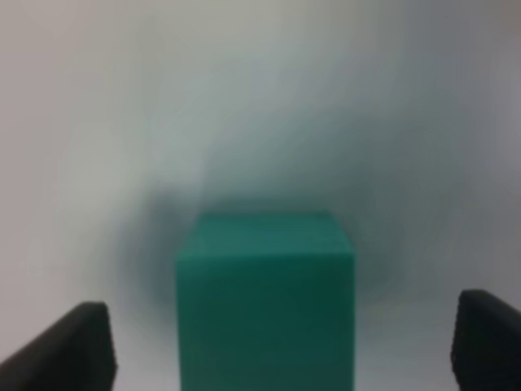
[request] need to line up on the cube at pixel [265, 301], how much each way
In centimeters, please. Leave out the unit. Use signs: + is left and down.
[reply] (0.2, -1.1)
